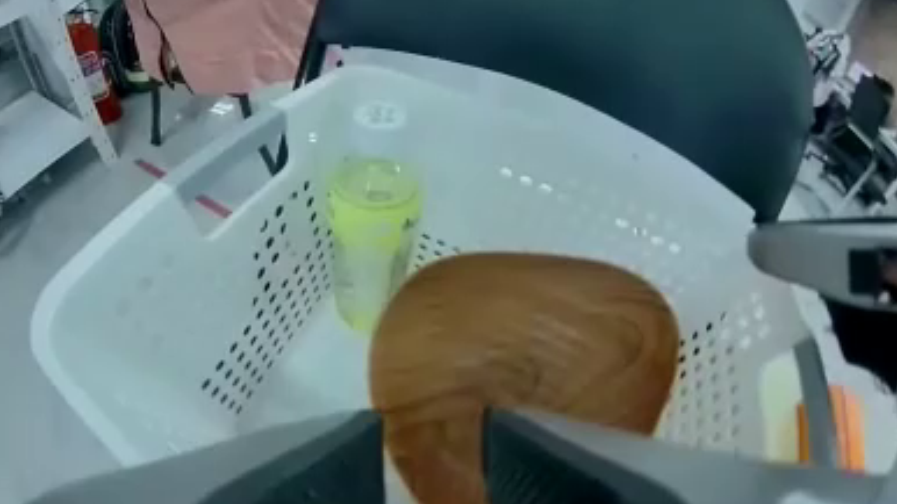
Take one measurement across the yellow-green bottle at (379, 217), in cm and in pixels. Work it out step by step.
Real span ≈ 5.4 cm
Opposite edges: (331, 217), (419, 217)
Apparent span = 419 − 331 = 88 px
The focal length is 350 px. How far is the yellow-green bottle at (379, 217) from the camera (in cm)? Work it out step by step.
Distance from the camera = focal length × real span ÷ apparent span = 350 × 5.4 ÷ 88 = 21.5 cm
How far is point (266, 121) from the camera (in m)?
0.177
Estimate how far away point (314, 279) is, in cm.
29.5
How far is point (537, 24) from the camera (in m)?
0.242
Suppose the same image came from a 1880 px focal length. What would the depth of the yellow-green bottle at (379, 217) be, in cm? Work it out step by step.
Distance from the camera = focal length × real span ÷ apparent span = 1880 × 5.4 ÷ 88 = 115.4 cm
